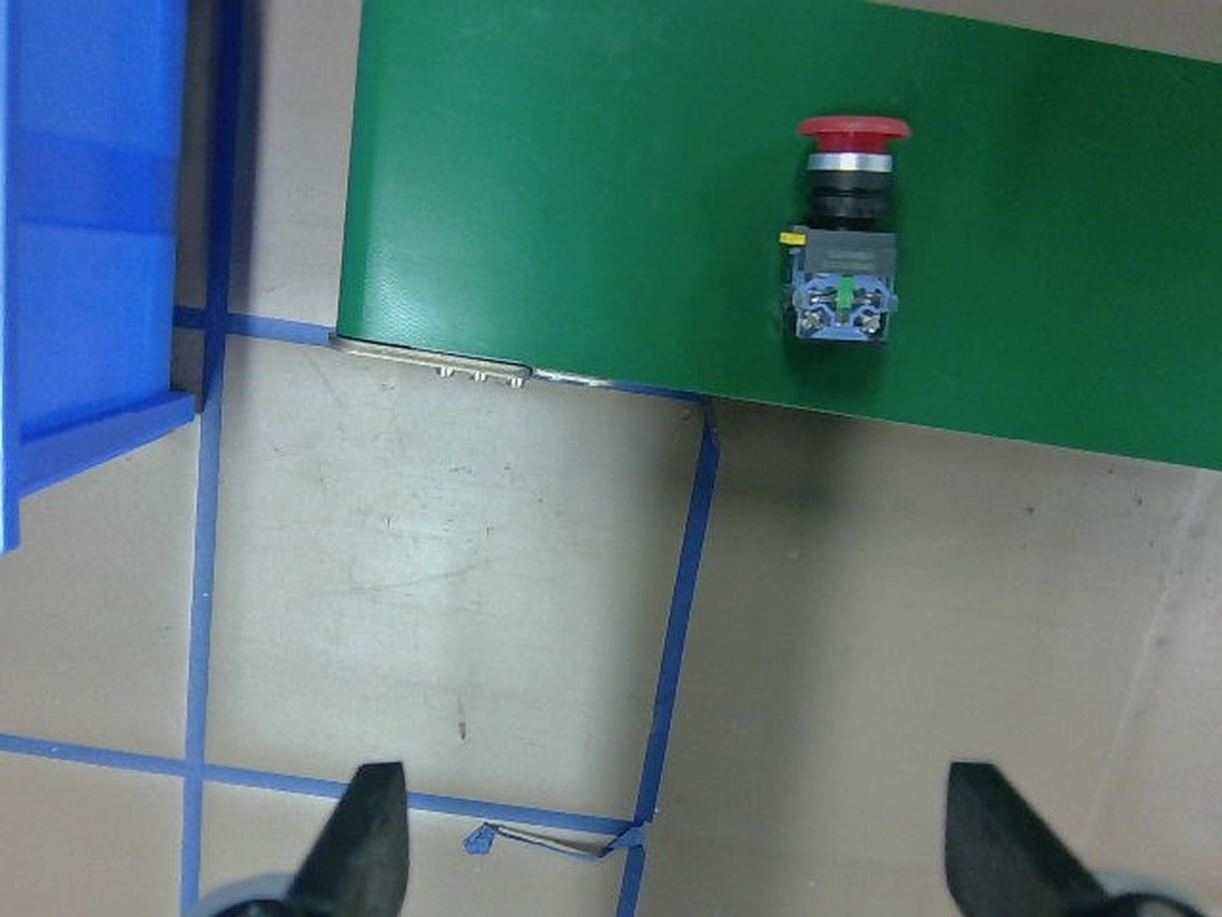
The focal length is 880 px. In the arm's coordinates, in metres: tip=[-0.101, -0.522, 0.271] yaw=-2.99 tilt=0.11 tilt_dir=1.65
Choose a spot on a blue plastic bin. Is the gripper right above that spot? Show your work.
Blue plastic bin: pixel (90, 75)
Where the gripper would land: (646, 456)
Error right in the image ≈ -0.203 m
Error up in the image ≈ 0.161 m
Image right, in the arm's axes = (cos(yaw), sin(yaw)) = (cos(-2.99), sin(-2.99)) = (-0.989, -0.151)
Image up, in the arm's axes = (-sin(yaw), cos(yaw)) = (0.151, -0.989)
Move = error right · image right + error up · image up = -0.203 · (-0.989, -0.151) + 0.161 · (0.151, -0.989) = (0.225, -0.129) m
Target = tip + move = (-0.101, -0.522) + (0.225, -0.129) = (0.124, -0.651) m
Length of the move = √(0.225² + (-0.129)²) = 0.259 m
Lined up (within 0.02 m)? 0.259 ≥ 0.02, so no
